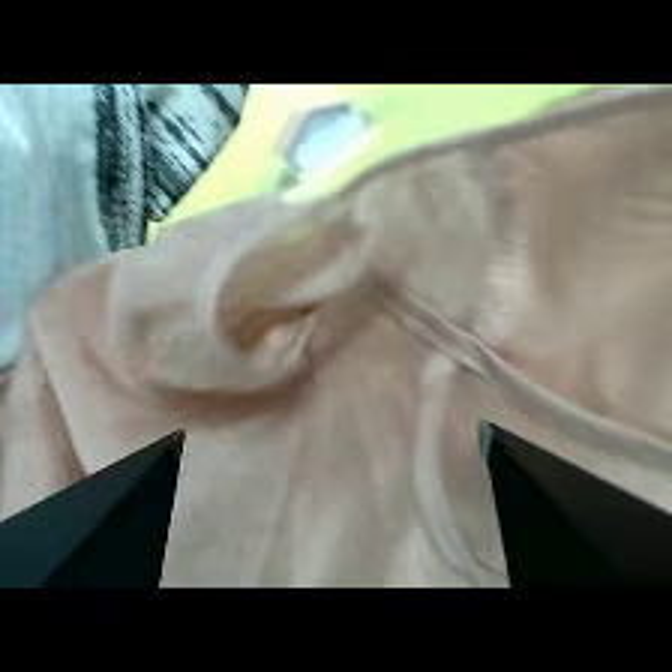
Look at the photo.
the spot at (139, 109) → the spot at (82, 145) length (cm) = 3.1
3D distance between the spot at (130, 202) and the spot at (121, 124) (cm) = 2.7
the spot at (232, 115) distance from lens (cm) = 27.1
